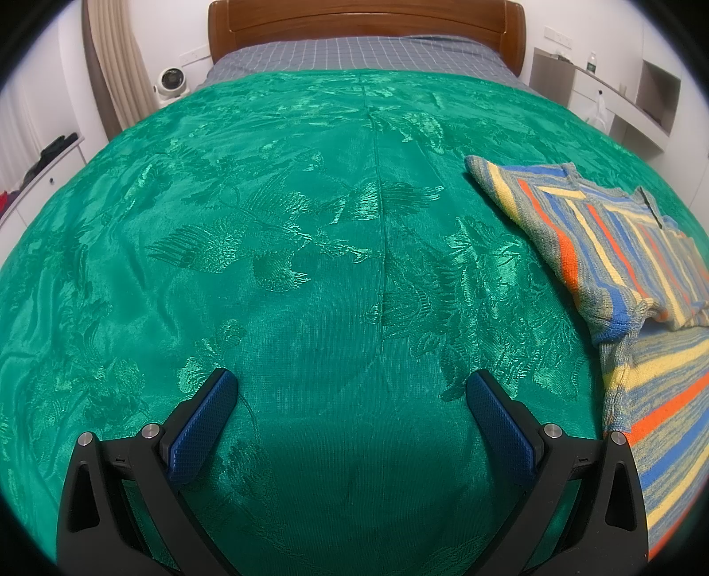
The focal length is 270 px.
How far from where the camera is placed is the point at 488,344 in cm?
9.4

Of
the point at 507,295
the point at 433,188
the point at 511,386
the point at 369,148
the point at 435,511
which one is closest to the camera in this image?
the point at 435,511

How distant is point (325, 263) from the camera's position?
118mm

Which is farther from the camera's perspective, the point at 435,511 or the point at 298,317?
the point at 298,317

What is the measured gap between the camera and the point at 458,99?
0.35 meters

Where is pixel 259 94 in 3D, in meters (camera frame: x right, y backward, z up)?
(-0.174, -0.402, 0.386)

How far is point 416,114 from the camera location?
0.24m

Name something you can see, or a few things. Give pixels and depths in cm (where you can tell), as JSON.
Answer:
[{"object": "wooden headboard", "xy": [367, 26]}, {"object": "small white fan", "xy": [170, 84]}, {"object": "striped knit sweater", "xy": [621, 247]}, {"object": "green bedspread", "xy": [309, 221], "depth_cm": 13.4}]

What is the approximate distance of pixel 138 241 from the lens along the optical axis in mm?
135

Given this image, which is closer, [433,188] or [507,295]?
[507,295]

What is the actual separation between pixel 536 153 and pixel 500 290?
0.22m

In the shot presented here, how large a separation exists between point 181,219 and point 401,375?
6.00 inches

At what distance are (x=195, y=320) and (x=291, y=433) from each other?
6.3cm

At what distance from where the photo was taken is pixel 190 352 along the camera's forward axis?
0.09 metres

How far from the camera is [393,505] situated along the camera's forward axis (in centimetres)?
6.3

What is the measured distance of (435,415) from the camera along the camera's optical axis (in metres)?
0.08

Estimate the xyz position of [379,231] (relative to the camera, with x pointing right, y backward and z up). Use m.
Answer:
(0.014, -0.129, 0.030)

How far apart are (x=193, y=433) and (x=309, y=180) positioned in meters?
0.15
